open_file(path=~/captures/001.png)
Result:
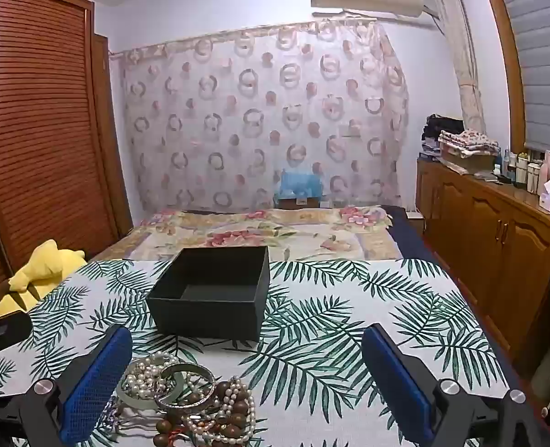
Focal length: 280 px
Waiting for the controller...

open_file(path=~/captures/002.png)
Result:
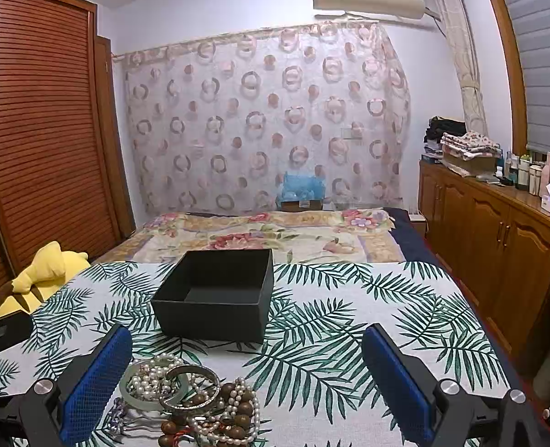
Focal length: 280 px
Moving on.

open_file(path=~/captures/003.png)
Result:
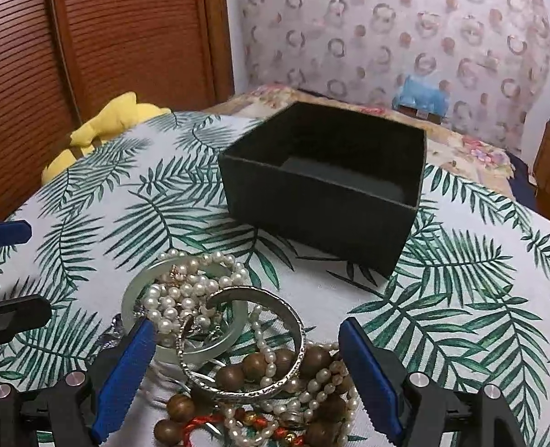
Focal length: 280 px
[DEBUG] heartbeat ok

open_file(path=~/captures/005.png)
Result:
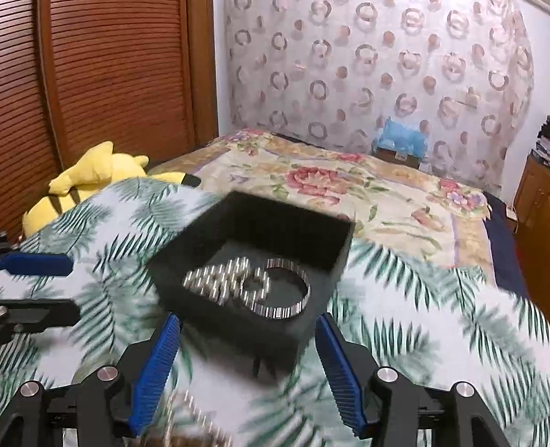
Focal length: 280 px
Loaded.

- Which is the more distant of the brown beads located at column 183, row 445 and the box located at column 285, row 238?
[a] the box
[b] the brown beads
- a
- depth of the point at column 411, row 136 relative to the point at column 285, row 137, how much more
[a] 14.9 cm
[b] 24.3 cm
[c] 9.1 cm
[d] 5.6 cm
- b
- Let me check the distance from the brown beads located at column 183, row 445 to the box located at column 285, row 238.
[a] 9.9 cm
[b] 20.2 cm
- b
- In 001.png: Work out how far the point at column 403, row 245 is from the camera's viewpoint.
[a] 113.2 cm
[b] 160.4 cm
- a
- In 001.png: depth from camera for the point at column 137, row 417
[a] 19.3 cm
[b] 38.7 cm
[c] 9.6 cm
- a
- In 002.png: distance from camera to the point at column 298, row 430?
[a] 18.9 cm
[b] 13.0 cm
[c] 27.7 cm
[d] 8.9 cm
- a
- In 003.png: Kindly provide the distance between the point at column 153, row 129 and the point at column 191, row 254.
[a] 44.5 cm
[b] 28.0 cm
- b
